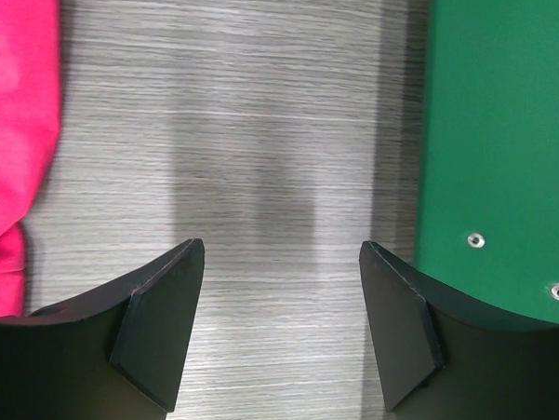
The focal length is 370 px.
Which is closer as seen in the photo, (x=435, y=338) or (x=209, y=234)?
(x=435, y=338)

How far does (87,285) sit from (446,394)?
0.593ft

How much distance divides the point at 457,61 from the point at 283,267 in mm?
132

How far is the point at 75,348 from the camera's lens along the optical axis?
0.062 metres

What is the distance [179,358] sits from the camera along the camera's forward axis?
0.121 meters

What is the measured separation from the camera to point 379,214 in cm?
21.0

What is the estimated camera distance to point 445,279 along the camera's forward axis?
163 millimetres

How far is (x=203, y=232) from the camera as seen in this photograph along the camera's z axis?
0.198 meters

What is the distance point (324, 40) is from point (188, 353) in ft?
0.615

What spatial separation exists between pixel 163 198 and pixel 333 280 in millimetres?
105

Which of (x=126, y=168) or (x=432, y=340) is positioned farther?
(x=126, y=168)

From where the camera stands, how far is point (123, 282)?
0.099 meters

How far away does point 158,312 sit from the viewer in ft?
0.328

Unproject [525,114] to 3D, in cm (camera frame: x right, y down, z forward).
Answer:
(9.5, -3.7, 13.8)

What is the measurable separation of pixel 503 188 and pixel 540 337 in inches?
4.67

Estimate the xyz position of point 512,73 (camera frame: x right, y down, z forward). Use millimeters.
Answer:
(92, -54, 139)

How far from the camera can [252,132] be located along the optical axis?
0.638 ft

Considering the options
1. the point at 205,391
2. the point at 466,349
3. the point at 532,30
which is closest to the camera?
the point at 466,349

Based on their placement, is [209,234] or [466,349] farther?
[209,234]

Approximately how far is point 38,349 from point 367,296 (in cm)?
10.9

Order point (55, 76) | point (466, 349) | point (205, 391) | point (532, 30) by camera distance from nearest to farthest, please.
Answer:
1. point (466, 349)
2. point (532, 30)
3. point (55, 76)
4. point (205, 391)

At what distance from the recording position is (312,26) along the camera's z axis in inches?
7.55

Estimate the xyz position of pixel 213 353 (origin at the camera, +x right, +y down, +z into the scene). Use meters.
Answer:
(-0.037, 0.081, 0.207)
